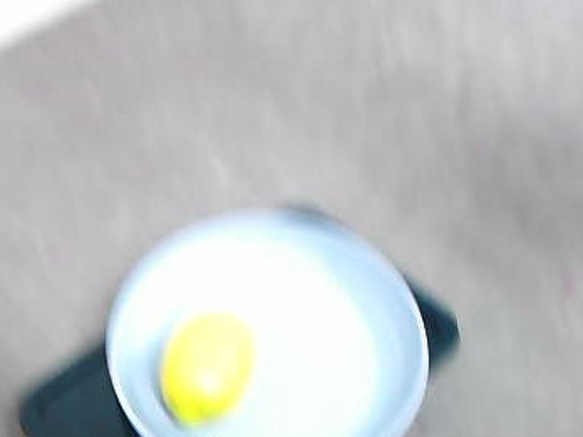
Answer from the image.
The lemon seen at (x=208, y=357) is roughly 6 cm across.
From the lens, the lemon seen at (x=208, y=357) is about 45 cm away.
